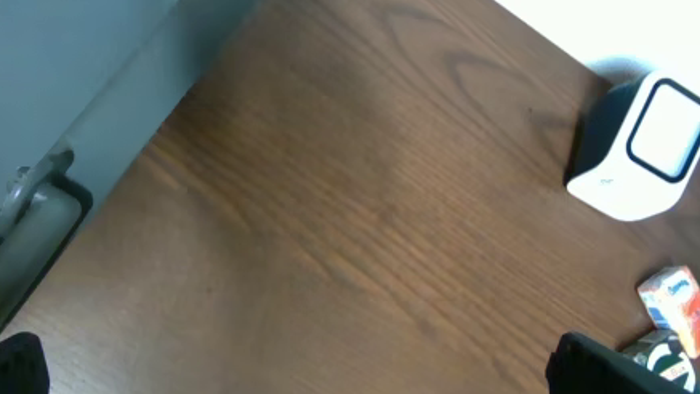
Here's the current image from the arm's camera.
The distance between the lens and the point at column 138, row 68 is 17.4 cm.
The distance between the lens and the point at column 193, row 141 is 39.6 cm.
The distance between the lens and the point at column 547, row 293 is 51.0 cm.
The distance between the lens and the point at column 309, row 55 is 45.5 cm.
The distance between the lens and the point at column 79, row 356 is 33.7 cm.
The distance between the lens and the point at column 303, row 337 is 40.5 cm.
